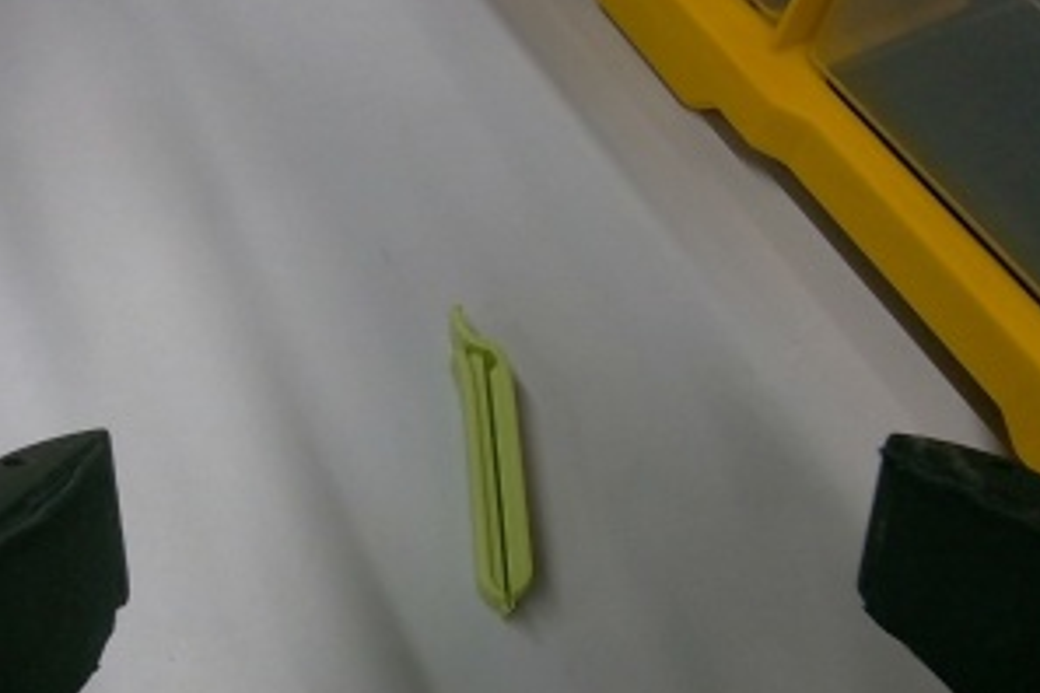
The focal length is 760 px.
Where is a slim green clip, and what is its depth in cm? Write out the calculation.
Location: (491, 467)
Edges: (481, 338), (511, 610)
Apparent span = sqrt((511 - 481)^2 + (610 - 338)^2) = 274 px
Physical span ≈ 5.8 cm
Distance = focal length * physical span / apparent span = 760 * 5.8 / 274 = 16.1 cm
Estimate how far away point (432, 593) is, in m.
0.154
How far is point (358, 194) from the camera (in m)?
0.199
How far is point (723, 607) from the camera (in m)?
0.153
